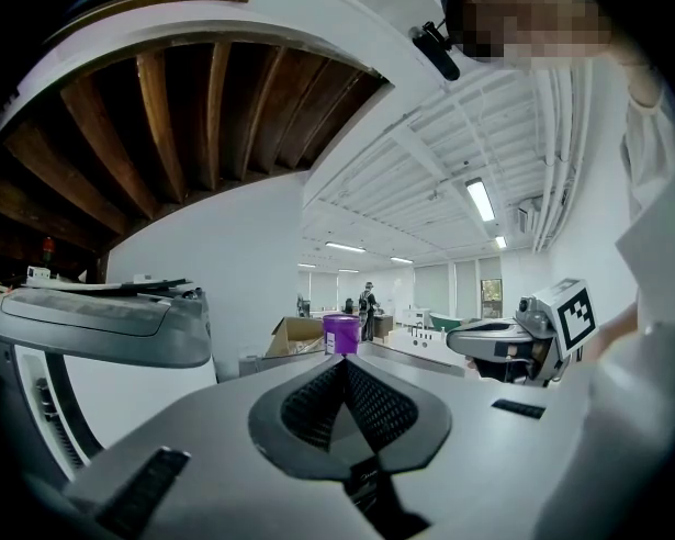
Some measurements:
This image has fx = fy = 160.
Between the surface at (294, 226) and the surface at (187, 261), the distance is 1.06 m.
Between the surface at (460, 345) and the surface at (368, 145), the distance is 1.62 m.
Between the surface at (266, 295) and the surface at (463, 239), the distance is 4.69 m.
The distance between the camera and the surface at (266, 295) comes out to 1.48 m.
